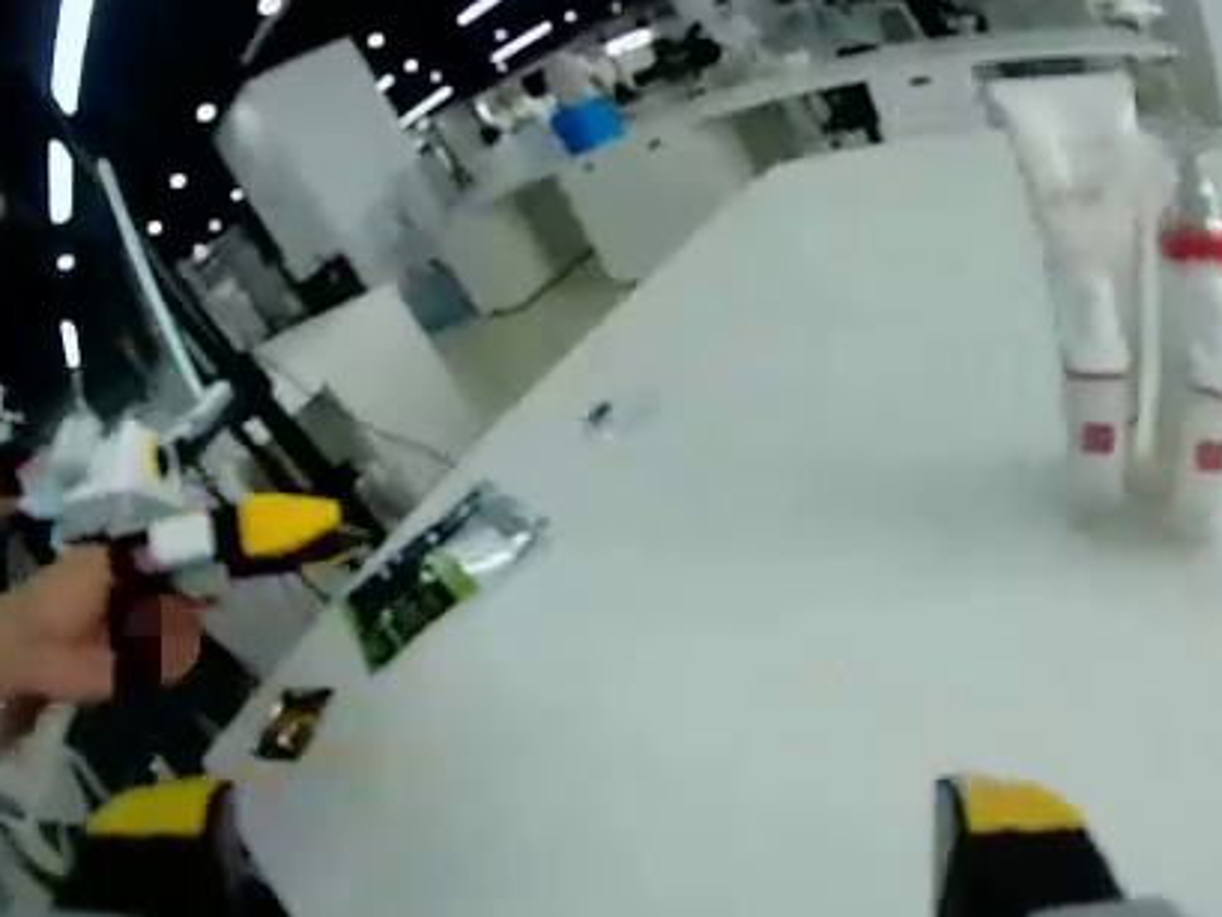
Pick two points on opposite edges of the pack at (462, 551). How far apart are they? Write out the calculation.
Physical span ~ 15.2 cm
Endpoints: (358, 638), (519, 505)
Apparent span = sqrt((519 - 358)**2 + (638 - 505)**2) = 209 px
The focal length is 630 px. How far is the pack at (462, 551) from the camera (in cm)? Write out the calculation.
Distance = focal length * physical span / apparent span = 630 * 15.2 / 209 = 45.8 cm
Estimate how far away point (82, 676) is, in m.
0.251
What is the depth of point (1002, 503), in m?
0.249
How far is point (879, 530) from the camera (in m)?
0.277
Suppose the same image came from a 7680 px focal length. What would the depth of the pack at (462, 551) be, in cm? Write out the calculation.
Distance = focal length * physical span / apparent span = 7680 * 15.2 / 209 = 558.5 cm
